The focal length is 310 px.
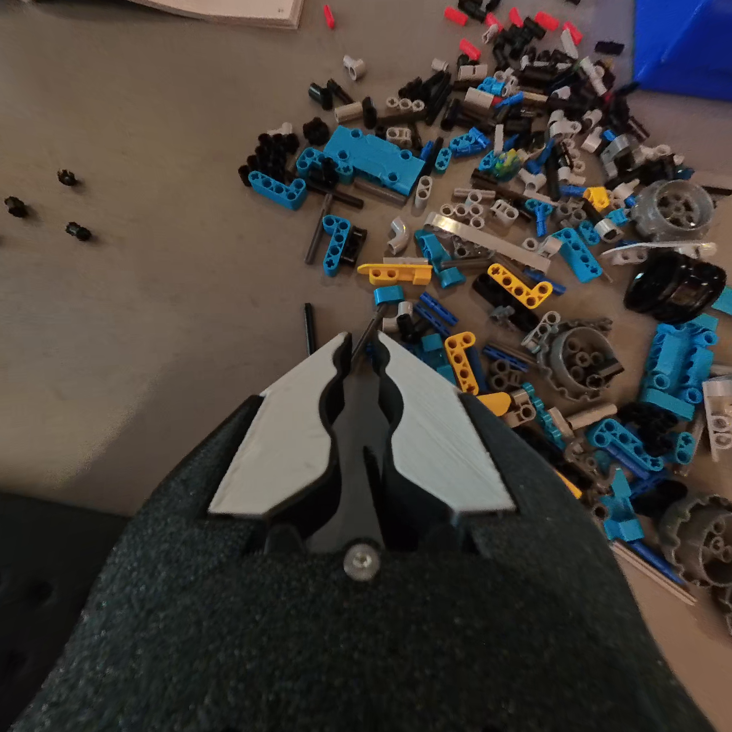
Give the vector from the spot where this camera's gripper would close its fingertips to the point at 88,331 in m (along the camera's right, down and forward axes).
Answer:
(-0.147, -0.003, 0.012)

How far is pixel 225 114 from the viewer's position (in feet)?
0.628

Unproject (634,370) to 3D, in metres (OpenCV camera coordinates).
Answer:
(0.140, 0.002, 0.160)

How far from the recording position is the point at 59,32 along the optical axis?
203mm

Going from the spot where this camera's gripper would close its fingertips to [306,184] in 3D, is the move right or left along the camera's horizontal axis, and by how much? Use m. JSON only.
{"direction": "left", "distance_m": 0.033}

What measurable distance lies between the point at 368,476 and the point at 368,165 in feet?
0.559

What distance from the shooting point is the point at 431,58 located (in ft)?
0.656

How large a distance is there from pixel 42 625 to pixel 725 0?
0.398 m

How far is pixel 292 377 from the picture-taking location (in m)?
0.102

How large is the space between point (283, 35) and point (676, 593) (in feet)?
1.244

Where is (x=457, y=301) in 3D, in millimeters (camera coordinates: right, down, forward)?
(50, -35, 168)

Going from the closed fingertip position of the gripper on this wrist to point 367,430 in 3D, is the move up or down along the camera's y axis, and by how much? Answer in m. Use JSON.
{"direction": "down", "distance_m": 0.047}

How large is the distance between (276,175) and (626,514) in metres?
0.252

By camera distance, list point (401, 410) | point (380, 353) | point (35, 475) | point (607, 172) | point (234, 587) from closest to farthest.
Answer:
point (234, 587)
point (401, 410)
point (380, 353)
point (35, 475)
point (607, 172)

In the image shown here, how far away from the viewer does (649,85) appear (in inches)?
7.43

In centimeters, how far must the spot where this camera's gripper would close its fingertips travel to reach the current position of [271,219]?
9.2

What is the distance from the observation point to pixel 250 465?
0.073 meters

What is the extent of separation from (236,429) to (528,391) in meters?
0.134

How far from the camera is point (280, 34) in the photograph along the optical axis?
0.668 feet

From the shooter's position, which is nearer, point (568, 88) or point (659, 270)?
point (659, 270)

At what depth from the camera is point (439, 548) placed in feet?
0.185

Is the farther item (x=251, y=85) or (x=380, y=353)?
(x=251, y=85)

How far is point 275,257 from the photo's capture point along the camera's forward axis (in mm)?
173

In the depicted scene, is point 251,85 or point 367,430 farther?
point 251,85

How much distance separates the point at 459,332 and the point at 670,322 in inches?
4.01

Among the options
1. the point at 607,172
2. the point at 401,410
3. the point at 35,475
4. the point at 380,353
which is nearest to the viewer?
the point at 401,410

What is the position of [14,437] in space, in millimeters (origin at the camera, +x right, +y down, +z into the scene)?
(-175, 35, 153)
